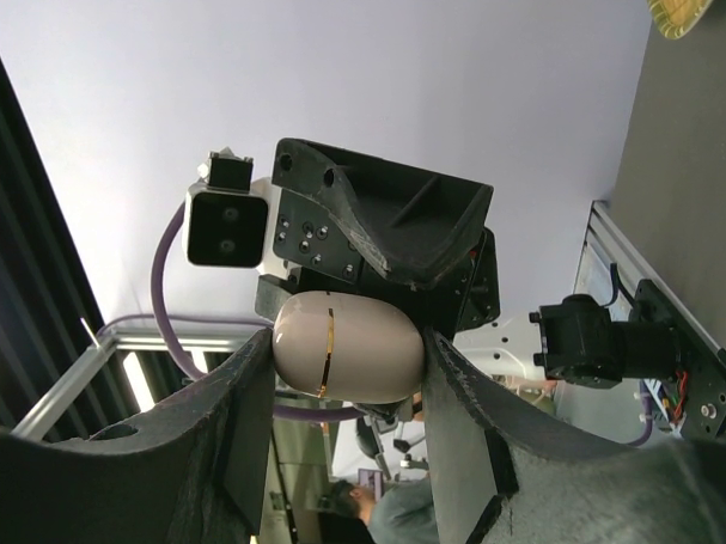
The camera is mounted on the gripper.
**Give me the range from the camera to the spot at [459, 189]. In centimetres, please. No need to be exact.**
roughly 19 centimetres

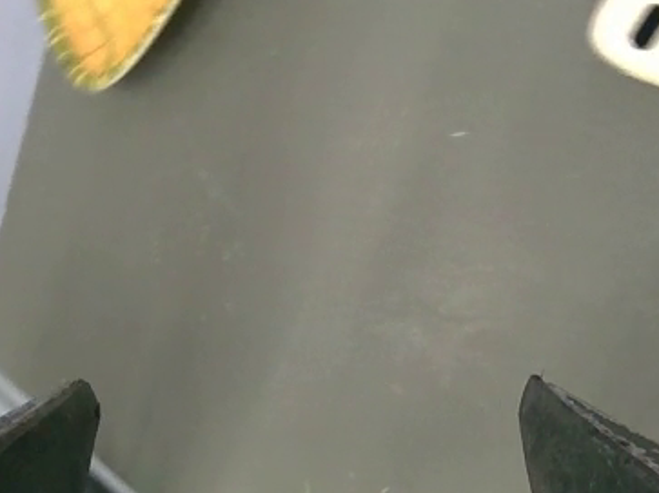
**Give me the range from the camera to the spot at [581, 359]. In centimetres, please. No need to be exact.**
roughly 31 centimetres

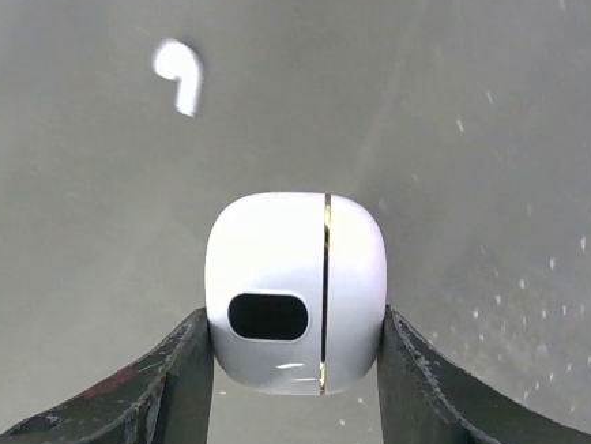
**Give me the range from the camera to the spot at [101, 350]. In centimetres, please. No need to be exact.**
roughly 27 centimetres

